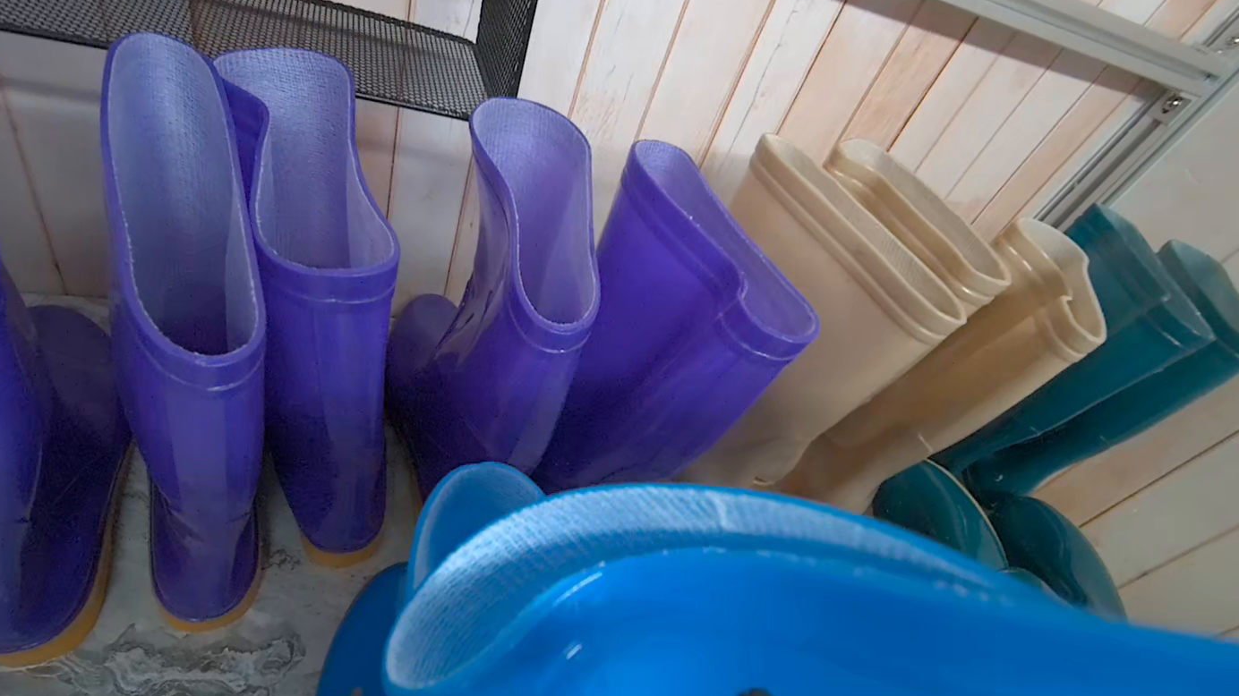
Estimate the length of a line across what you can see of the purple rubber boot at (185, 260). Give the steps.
True size ≈ 28.0 cm
Edges: (173, 40), (205, 628)
Size in the image = sqrt((205 - 173)^2 + (628 - 40)^2) = 589 px
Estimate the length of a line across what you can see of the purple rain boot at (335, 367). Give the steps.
True size ≈ 27.6 cm
Edges: (292, 49), (362, 557)
Size in the image = sqrt((362 - 292)^2 + (557 - 49)^2) = 513 px
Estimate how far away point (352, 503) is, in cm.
34.9
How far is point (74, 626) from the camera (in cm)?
32.6
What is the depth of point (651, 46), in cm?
48.1
